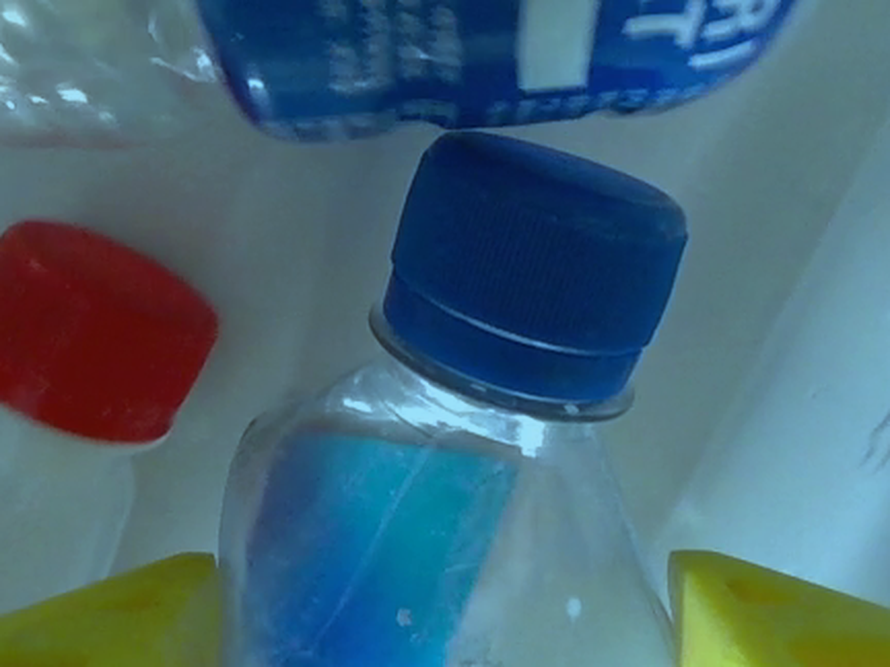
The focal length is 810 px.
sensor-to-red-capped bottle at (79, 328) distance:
4 inches
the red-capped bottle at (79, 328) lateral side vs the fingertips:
Left
